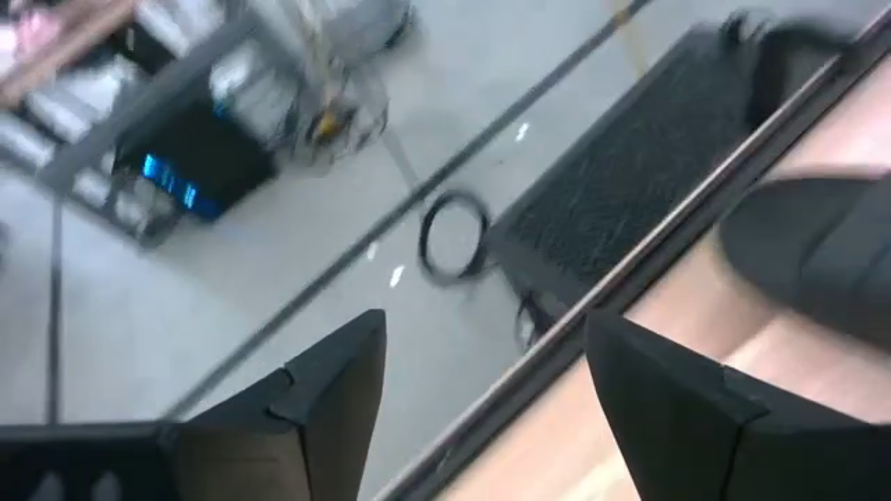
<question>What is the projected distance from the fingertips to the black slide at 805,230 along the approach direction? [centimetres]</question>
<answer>13.4</answer>
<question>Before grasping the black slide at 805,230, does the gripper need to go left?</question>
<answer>no</answer>
